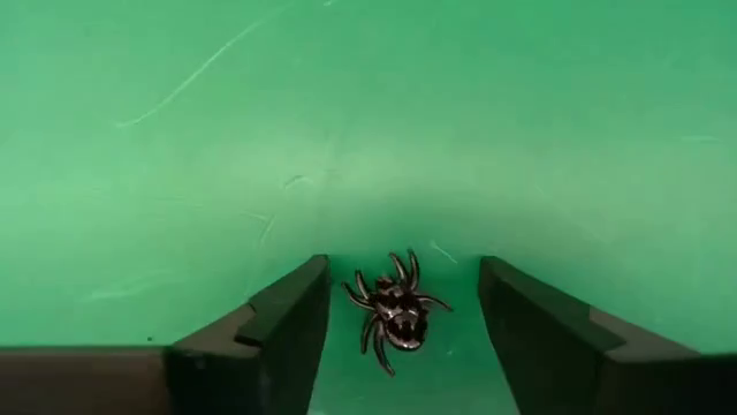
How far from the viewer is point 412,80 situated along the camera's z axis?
0.346ft

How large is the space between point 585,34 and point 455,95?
1.58 inches

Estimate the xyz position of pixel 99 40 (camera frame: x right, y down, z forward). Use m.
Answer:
(-0.082, -0.050, 0.110)

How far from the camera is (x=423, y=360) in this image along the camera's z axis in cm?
10.8

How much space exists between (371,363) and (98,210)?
9.3cm

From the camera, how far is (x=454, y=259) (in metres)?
0.106

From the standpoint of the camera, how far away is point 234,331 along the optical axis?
6.3 cm

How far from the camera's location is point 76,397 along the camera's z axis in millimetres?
35

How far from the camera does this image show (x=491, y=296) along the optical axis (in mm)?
95

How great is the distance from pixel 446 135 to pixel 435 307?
4.9 centimetres

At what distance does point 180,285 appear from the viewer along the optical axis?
10.9 cm

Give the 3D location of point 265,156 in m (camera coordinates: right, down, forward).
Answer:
(-0.031, -0.015, 0.108)

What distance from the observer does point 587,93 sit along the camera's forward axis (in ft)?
0.339

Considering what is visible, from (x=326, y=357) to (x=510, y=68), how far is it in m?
0.099
